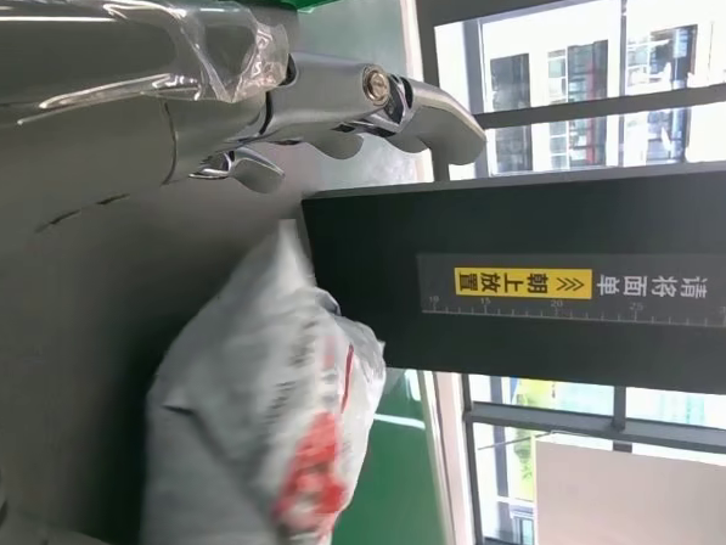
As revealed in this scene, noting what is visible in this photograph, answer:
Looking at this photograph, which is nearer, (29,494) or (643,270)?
(29,494)

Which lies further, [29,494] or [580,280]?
[580,280]

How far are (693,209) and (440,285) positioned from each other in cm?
16.0

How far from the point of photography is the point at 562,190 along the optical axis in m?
0.33

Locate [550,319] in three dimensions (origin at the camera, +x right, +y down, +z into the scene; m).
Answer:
(0.125, 0.032, 0.354)

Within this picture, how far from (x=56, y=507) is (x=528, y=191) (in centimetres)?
30.9

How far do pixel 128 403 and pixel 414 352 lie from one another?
21.2 cm

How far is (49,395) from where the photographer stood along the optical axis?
0.23m

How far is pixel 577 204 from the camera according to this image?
32.7 centimetres

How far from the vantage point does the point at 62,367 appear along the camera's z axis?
0.23m

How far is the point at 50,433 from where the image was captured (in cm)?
22.6

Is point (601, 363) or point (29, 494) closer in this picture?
point (29, 494)

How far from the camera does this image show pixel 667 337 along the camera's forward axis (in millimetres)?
327

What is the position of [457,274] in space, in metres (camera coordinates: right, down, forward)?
(0.066, 0.001, 0.372)

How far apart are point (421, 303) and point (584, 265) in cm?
11.5

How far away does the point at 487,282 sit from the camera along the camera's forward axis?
14.39 inches

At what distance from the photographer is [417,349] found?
1.317 ft

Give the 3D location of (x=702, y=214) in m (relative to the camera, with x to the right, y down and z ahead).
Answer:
(0.191, -0.032, 0.299)

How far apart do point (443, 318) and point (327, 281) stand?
0.318 ft

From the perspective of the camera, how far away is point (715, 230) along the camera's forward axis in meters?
0.30
